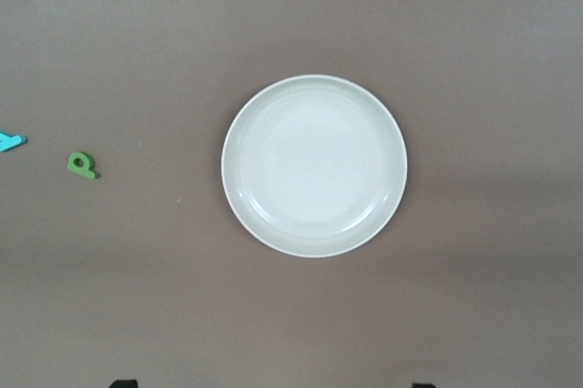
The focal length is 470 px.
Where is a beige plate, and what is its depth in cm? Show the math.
Position in the image: (313, 167)
Edge pixels: (220, 166), (407, 166)
Apparent size = 407 − 220 = 187 px
Physical size ≈ 19.9 cm
Depth = focal length × physical size / apparent size = 470 × 19.9 / 187 = 50.0 cm
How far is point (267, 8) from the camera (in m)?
0.465
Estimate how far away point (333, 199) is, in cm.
52.4
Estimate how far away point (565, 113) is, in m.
0.490
